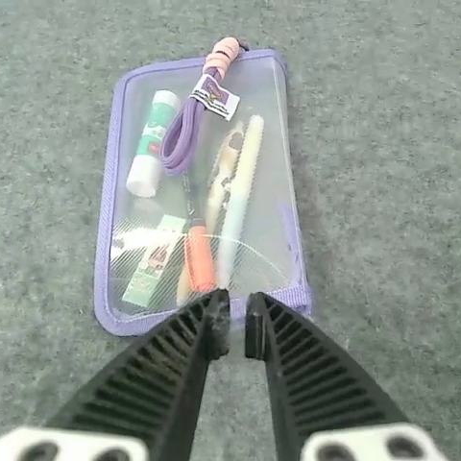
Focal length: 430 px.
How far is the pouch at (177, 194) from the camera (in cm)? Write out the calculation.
True size ≈ 13.1 cm
Edges: (101, 203), (292, 181)
Apparent size = √((292 - 101)² + (203 - 181)²) = 192 px
Distance from the camera = focal length × true size / apparent size = 430 × 13.1 / 192 = 29.3 cm
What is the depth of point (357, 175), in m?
0.300
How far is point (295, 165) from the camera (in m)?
0.307
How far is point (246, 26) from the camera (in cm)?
39.0
